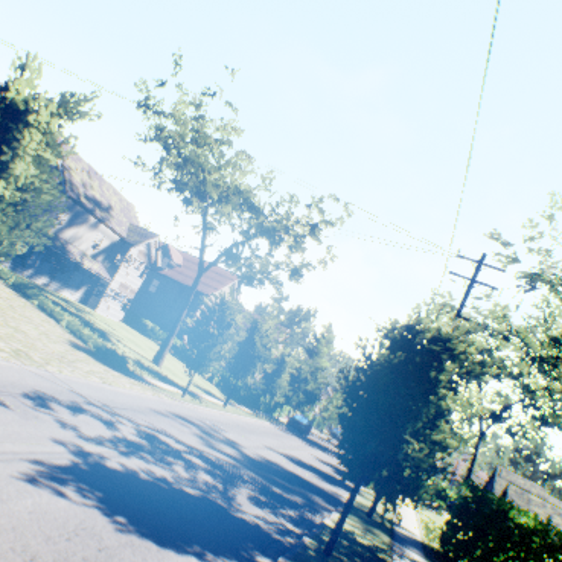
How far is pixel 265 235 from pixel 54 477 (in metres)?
30.1

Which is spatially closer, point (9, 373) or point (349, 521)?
point (9, 373)

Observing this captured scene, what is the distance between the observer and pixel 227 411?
31345mm

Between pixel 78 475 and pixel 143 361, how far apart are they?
24543 millimetres

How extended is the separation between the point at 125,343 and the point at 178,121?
16.8 meters

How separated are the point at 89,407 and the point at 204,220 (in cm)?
2529

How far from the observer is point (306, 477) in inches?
883

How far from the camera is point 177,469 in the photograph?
11.9 metres

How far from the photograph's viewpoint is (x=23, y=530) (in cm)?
557

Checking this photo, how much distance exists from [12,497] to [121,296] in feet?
132

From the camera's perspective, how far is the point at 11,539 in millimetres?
5257

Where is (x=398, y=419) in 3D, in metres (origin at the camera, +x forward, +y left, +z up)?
(10.65, -2.40, -2.92)

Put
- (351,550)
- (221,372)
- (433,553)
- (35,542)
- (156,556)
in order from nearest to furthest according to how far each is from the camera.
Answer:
(35,542) < (156,556) < (351,550) < (433,553) < (221,372)

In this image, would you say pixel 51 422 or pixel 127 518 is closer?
pixel 127 518

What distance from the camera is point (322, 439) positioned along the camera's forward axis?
5932cm

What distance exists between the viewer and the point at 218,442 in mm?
18915

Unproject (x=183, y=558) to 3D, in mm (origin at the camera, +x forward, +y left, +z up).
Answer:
(7308, 1525, -4210)

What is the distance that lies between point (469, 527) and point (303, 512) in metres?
9.35

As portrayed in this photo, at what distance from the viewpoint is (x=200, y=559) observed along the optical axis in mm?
7621

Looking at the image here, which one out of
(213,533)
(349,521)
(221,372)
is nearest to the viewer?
(213,533)

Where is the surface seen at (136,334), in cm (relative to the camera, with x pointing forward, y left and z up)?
(4451, 1380, -495)

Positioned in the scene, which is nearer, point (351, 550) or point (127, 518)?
point (127, 518)

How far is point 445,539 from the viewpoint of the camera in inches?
851
